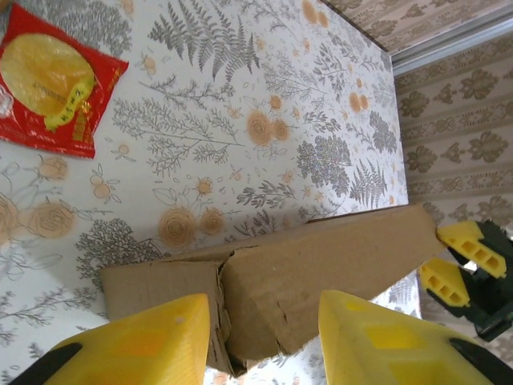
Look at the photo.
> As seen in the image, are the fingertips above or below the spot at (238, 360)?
In the image, the fingertips are above the spot at (238, 360).
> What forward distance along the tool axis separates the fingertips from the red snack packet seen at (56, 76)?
17.8 centimeters.
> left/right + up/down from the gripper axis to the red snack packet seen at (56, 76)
The gripper should go 15.5 centimeters to the left and 4.9 centimeters up.
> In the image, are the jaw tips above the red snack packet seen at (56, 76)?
No.
